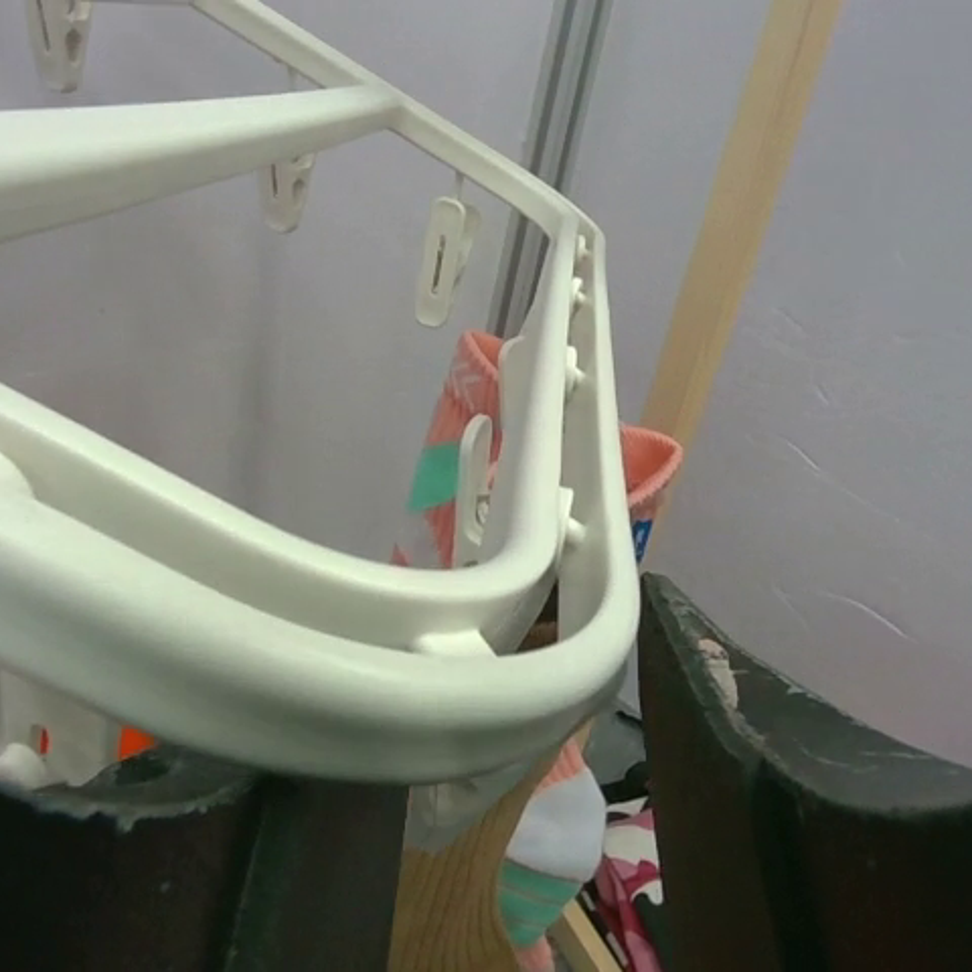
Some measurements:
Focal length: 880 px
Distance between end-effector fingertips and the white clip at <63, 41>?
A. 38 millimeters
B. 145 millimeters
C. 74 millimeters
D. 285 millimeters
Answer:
D. 285 millimeters
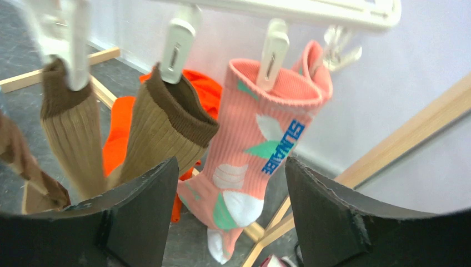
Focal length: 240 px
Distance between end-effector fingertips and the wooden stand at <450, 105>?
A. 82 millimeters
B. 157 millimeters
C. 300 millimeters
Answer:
B. 157 millimeters
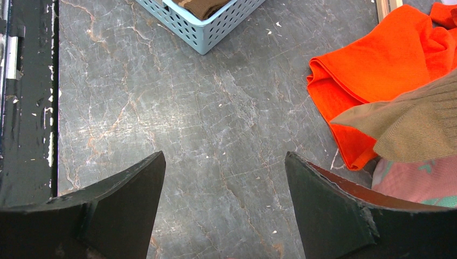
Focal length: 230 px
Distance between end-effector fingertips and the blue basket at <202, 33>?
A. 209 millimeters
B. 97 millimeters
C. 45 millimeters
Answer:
A. 209 millimeters
